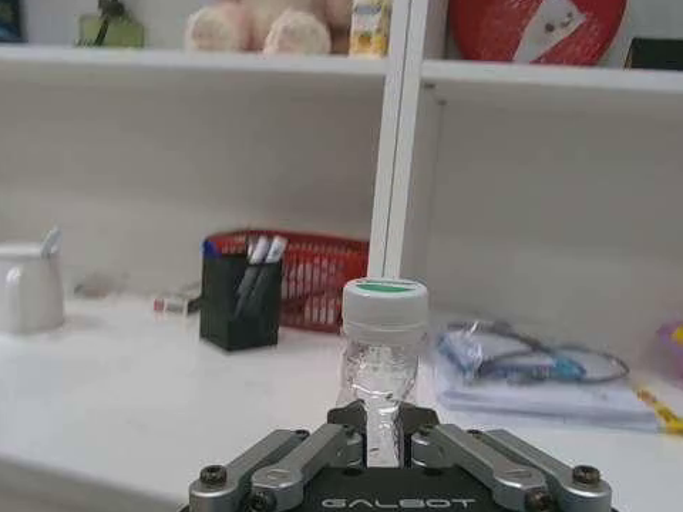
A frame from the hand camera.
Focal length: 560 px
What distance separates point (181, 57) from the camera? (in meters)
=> about 0.685 meters
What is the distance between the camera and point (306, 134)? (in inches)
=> about 35.4 inches
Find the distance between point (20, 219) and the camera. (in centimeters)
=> about 107.5 centimeters
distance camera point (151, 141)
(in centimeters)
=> about 97.6 centimeters
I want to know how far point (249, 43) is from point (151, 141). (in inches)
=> about 12.3 inches
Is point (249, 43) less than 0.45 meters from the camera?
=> no
